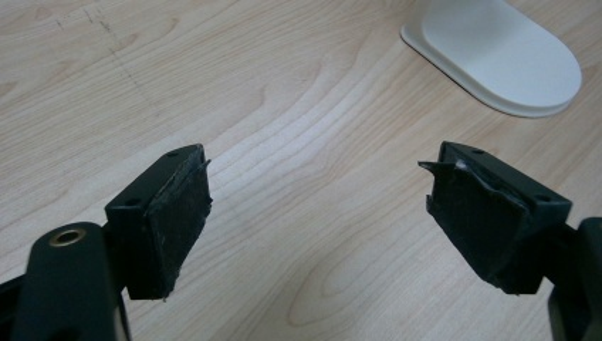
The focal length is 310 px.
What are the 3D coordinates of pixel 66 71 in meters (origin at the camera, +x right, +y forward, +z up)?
(-0.161, 0.209, 0.068)

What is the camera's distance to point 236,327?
14.9 centimetres

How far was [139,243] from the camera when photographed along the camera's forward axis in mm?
71

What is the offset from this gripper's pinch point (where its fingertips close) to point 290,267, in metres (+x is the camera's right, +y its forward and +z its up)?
(-0.010, 0.056, -0.056)

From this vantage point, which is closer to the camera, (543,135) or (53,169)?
(53,169)

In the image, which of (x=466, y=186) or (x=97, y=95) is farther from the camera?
(x=97, y=95)

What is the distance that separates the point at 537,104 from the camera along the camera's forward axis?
8.64 inches

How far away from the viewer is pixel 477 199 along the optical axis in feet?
0.278

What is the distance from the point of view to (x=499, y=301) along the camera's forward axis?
0.165 metres

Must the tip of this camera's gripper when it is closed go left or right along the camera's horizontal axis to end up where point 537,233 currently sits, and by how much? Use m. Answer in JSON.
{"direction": "right", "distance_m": 0.050}

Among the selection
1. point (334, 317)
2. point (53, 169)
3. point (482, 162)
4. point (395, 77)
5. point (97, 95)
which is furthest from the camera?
point (395, 77)

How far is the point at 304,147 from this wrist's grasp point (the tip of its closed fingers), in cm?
9.2

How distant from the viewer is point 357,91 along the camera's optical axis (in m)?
0.224

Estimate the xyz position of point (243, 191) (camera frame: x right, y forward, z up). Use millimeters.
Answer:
(-34, 181, -12)

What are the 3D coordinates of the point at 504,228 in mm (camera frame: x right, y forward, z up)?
(50, 75, -14)

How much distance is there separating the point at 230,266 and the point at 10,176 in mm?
136

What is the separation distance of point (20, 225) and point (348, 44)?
9.52 inches

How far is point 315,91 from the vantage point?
22.1 centimetres

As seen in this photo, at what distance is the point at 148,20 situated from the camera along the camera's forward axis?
0.239m

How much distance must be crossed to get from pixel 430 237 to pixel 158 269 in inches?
5.98

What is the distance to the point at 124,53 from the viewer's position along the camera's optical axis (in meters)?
0.221

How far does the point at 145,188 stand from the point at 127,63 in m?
0.184

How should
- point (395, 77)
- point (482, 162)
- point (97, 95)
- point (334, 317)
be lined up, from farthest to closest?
point (395, 77) → point (97, 95) → point (334, 317) → point (482, 162)

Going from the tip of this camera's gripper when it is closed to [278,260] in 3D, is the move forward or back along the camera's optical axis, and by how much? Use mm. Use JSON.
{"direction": "forward", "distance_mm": 57}

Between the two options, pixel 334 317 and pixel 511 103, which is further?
pixel 511 103

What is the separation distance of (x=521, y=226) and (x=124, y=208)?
91mm

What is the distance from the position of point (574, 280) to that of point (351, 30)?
9.30 inches
